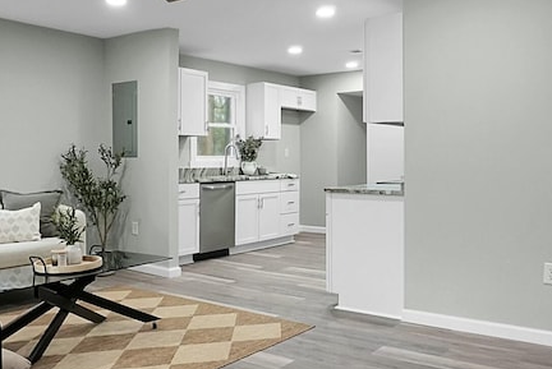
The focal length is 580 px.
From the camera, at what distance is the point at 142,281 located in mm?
5240

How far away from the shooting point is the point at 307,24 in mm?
5458

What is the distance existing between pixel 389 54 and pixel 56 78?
3.21 metres

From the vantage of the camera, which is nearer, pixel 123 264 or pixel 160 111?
pixel 123 264

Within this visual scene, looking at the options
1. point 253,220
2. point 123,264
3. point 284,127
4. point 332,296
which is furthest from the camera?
point 284,127

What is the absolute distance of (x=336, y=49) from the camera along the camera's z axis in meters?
6.67

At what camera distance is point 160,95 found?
5511 mm

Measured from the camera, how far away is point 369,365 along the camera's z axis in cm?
318

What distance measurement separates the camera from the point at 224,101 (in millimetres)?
7751

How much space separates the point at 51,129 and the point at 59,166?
1.21ft

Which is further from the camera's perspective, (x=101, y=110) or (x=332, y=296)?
(x=101, y=110)

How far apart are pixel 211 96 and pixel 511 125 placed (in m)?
4.59

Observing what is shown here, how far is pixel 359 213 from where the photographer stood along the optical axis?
4.20 m

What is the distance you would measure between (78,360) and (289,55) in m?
4.80

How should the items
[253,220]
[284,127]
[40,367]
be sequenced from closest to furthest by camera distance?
[40,367] → [253,220] → [284,127]

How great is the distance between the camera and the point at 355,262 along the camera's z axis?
4.24 meters

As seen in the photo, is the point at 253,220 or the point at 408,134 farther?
the point at 253,220

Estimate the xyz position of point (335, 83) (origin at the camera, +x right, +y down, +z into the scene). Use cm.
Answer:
(87, -149, 853)

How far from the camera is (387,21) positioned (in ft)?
13.9

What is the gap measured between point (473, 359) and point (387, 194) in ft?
3.98

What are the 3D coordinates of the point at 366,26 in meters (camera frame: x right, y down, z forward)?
(0.68, -1.20, 4.37)

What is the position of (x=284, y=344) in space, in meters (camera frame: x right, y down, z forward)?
(0.05, 0.95, 3.53)

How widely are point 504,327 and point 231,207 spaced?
11.8 feet
